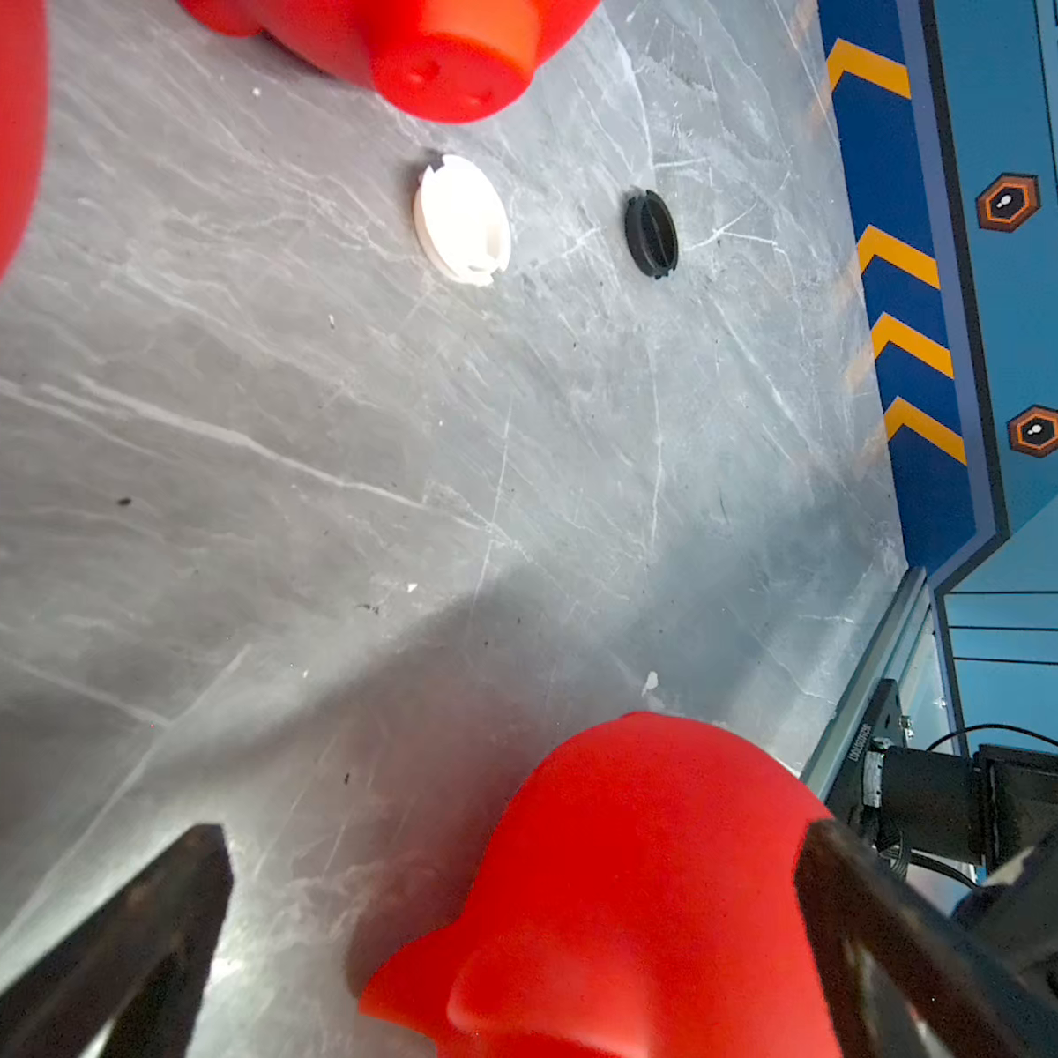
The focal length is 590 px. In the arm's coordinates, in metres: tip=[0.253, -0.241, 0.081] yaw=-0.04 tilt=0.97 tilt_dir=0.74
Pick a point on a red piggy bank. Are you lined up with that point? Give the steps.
Red piggy bank: pixel (628, 935)
Where the gripper would land if lowered straight down: (313, 777)
Gap right in the image ≈ 0.027 m
Gap up in the image ≈ -0.018 m
Image right, in the arm's axes = (cos(yaw), sin(yaw)) = (cos(-0.04), sin(-0.04)) = (0.999, -0.040)
Image up, in the arm's axes = (-sin(yaw), cos(yaw)) = (0.040, 0.999)
Move = gap right · image right + gap up · image up = 0.027 · (0.999, -0.040) + (-0.018) · (0.040, 0.999) = (0.026, -0.019) m
New position = tip + move = (0.253, -0.241) + (0.026, -0.019) = (0.279, -0.260) m
Length of the move = √(0.026² + (-0.019)²) = 0.032 m
Lined up (within 0.02 m)? 0.032 ≥ 0.02, so no
